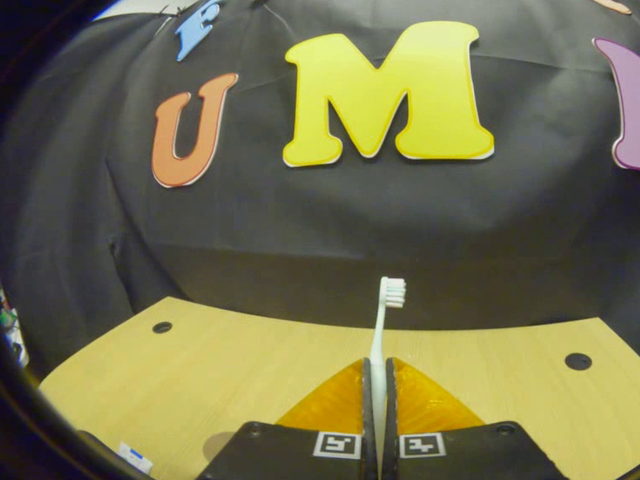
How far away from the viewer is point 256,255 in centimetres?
49.6

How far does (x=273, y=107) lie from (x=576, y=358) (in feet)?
2.41

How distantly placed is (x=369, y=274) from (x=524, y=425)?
13.80 inches

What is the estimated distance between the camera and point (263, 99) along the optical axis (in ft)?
1.49

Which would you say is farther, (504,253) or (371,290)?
(371,290)

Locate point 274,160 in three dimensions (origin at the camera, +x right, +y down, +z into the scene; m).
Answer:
(-0.086, -0.158, 0.460)

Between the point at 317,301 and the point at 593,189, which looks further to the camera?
the point at 317,301

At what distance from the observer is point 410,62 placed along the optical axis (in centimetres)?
32.9

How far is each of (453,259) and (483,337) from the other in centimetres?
17.8

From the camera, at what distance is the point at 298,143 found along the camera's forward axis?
0.43 m

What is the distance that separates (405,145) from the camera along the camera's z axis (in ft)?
1.18

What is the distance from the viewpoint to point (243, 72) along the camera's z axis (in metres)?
0.47

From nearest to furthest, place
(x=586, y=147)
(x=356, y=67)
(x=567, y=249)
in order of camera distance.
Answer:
(x=586, y=147) → (x=567, y=249) → (x=356, y=67)

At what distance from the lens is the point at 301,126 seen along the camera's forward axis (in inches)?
16.86

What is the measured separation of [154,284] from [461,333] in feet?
2.61

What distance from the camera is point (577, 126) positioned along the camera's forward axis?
0.23 m

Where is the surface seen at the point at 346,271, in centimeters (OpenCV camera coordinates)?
(4.3, 5.9, 44.0)

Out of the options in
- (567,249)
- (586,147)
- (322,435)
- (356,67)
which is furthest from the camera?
(356,67)

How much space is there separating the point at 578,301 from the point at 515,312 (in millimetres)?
137

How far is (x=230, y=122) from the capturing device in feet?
1.59

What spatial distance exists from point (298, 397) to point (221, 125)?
1.873ft

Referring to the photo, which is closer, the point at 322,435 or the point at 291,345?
the point at 322,435

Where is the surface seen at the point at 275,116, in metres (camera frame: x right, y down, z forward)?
(-0.094, -0.255, 0.451)
